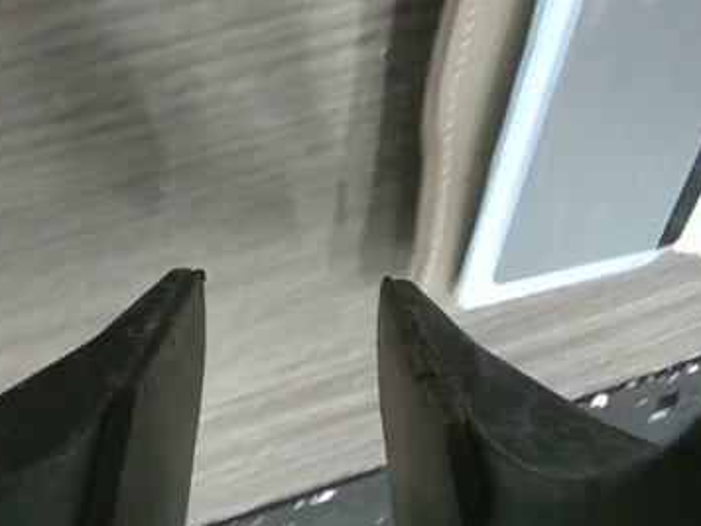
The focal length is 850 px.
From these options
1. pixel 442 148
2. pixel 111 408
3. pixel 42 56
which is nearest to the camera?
pixel 111 408

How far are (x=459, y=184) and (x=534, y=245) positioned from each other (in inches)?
0.96

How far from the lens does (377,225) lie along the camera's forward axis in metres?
0.176

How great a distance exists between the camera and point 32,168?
0.458 feet

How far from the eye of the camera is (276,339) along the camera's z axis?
0.185m

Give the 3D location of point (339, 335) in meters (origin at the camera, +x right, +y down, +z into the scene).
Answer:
(-0.003, 0.016, 0.192)

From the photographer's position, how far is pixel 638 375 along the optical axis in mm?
245

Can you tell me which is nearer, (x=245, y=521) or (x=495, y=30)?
(x=495, y=30)

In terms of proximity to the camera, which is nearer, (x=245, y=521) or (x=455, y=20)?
(x=455, y=20)

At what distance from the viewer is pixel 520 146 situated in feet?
0.504

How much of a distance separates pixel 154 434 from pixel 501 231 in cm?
8.7

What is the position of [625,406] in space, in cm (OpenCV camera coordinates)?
(7.8, 4.1, 25.3)

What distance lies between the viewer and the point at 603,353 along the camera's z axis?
23.3cm

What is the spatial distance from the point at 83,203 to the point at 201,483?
0.280ft

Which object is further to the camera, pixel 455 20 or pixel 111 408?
pixel 455 20

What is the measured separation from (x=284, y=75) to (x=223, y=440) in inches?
3.60

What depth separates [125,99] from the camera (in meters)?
0.138

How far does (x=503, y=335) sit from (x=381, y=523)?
67mm

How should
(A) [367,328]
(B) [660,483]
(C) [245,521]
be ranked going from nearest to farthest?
1. (B) [660,483]
2. (A) [367,328]
3. (C) [245,521]

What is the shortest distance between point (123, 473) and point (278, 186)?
0.281 feet

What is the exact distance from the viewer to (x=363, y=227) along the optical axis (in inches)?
6.89

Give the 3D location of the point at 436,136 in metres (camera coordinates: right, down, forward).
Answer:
(0.015, -0.023, 0.151)

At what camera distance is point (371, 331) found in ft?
0.639
